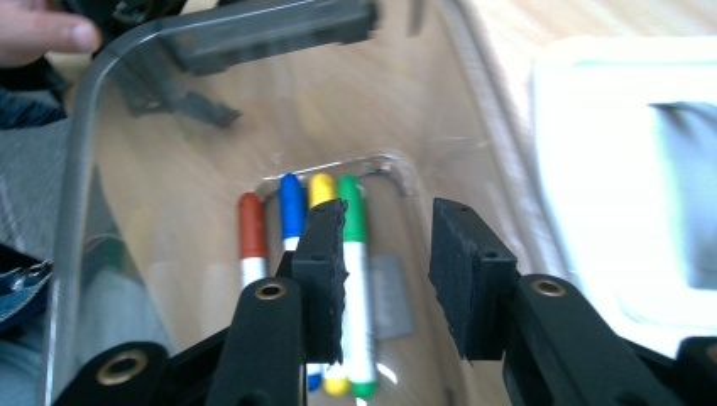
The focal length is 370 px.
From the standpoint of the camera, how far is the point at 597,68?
26.4 centimetres

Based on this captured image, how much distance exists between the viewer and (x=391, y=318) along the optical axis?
227 millimetres

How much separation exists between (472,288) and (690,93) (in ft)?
0.94

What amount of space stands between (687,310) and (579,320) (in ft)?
0.69

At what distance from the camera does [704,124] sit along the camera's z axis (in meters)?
0.22

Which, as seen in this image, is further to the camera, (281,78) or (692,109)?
(692,109)

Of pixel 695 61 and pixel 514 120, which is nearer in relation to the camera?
pixel 514 120

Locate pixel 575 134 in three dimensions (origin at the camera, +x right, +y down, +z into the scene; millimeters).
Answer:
(148, -47, 248)

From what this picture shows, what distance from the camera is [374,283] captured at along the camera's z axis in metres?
0.24

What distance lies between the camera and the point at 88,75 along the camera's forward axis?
153 millimetres

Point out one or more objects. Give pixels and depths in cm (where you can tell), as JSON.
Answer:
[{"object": "red marker", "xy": [251, 235], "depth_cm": 24.0}, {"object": "yellow marker", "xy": [322, 193]}, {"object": "green marker", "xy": [355, 254], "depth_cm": 22.7}, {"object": "blue marker", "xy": [291, 210], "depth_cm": 24.5}]

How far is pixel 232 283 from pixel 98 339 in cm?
11.9

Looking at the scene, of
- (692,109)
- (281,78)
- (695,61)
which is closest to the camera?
(281,78)

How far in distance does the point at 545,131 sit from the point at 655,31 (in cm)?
13.0

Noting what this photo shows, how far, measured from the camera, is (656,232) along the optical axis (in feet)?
0.72

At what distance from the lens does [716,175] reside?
218mm

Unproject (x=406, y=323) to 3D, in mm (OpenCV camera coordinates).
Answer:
(30, 74, 226)

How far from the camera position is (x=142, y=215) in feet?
0.55
